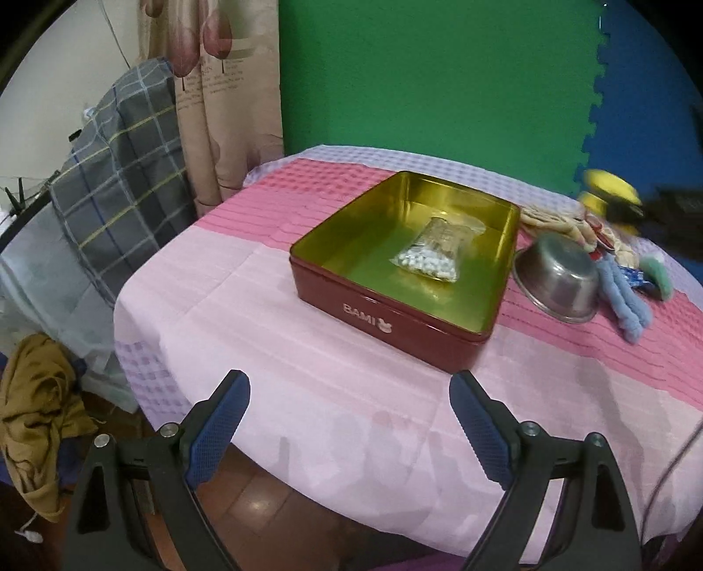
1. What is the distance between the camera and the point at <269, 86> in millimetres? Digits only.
492
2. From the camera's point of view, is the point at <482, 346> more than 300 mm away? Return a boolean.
false
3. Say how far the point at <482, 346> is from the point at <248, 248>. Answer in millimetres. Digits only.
278
